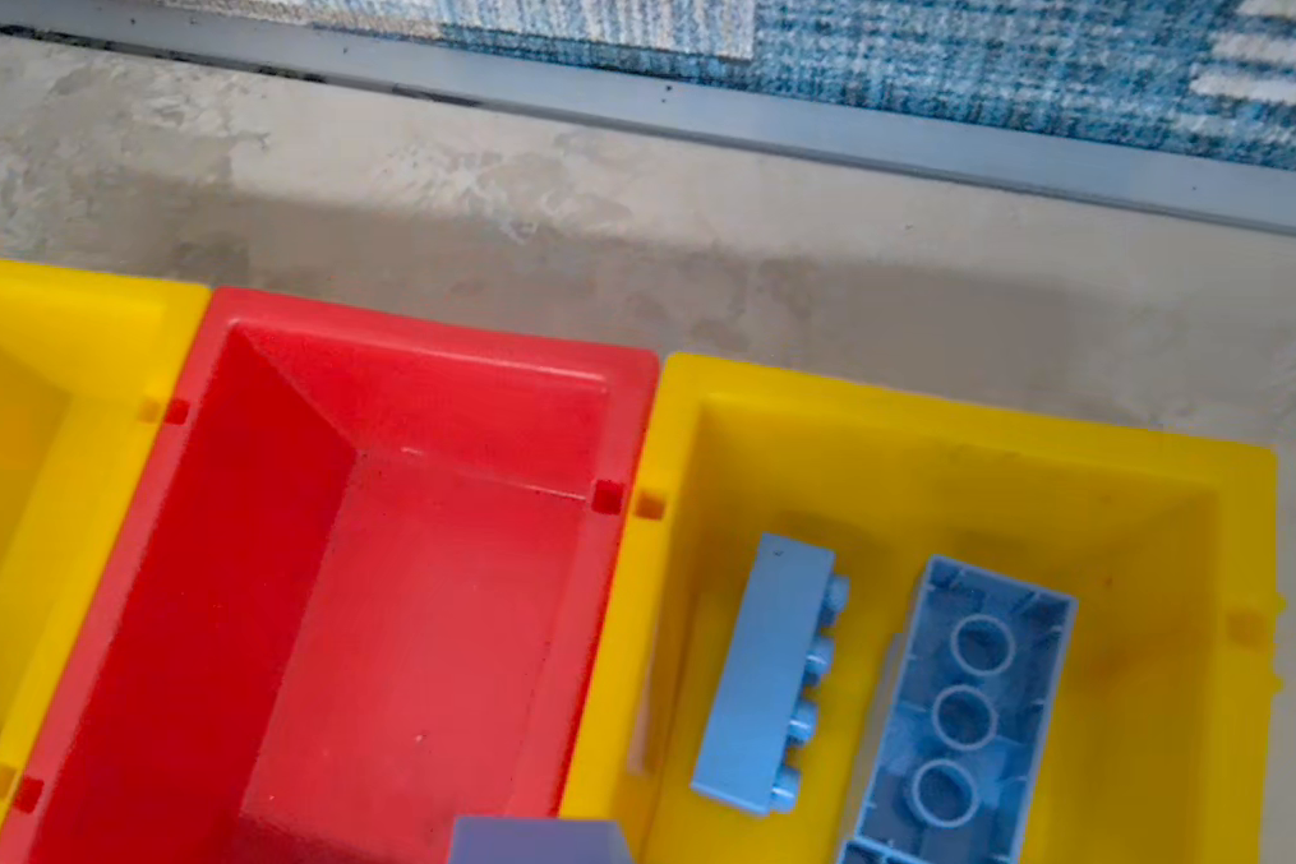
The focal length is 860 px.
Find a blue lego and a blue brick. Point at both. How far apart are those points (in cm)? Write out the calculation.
Blue lego: pixel (793, 601), depth ≈ 21.4 cm
Blue brick: pixel (963, 708), depth ≈ 19.4 cm
Gap in the image plane ≈ 3.9 cm
Depth gap = 21.4 - 19.4 = 2.0 cm
Total distance = √(gap in the image plane² + depth gap²) = √(3.9² + 2.0²) = 4.4 cm
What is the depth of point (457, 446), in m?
0.27
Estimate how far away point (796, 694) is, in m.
0.21
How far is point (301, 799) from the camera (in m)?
0.26
